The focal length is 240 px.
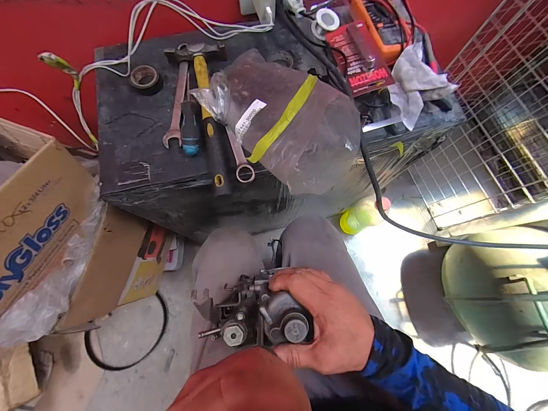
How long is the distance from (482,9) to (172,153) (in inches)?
29.74

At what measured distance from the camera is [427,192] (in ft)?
3.10

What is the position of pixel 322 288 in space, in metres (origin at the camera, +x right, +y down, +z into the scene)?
(0.056, 0.096, 0.275)

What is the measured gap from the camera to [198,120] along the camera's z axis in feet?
1.26

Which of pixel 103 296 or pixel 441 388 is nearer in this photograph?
pixel 441 388

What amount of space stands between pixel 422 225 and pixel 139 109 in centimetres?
101.6

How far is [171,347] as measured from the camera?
86.5 cm

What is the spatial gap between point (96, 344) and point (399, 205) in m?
1.25

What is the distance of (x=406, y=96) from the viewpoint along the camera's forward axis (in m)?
0.38

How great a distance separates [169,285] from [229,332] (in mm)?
741

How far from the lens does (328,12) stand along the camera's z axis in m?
0.41

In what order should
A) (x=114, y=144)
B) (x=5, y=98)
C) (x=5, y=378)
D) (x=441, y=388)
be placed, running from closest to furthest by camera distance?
(x=441, y=388) < (x=114, y=144) < (x=5, y=98) < (x=5, y=378)

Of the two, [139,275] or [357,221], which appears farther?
[357,221]

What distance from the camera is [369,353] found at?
26.5cm

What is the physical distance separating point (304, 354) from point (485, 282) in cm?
63.4

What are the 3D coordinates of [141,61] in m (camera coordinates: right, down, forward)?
(-0.241, -0.261, 0.432)

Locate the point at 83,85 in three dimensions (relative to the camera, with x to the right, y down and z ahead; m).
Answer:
(-0.375, -0.236, 0.469)

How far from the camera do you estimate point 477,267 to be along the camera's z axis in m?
0.63

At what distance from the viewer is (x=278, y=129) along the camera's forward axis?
0.26 metres

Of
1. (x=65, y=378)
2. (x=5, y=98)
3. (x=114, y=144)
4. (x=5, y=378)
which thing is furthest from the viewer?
(x=65, y=378)

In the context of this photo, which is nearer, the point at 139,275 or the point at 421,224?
the point at 139,275

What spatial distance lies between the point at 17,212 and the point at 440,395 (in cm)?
59.5

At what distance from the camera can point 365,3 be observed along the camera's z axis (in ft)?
1.36
